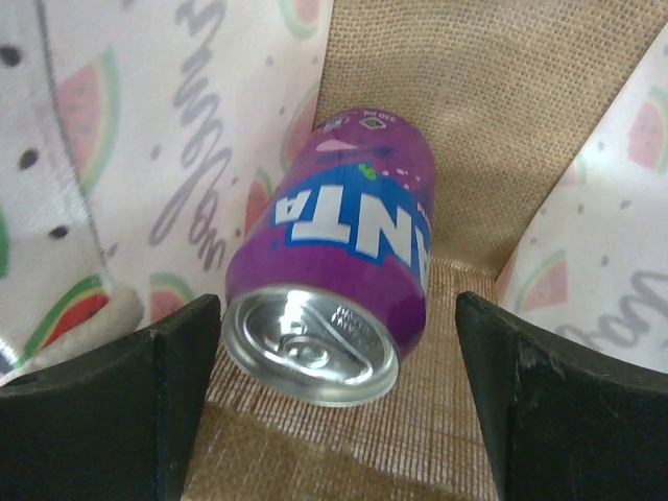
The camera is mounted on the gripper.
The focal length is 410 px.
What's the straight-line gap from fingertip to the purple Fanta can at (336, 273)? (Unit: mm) 44 mm
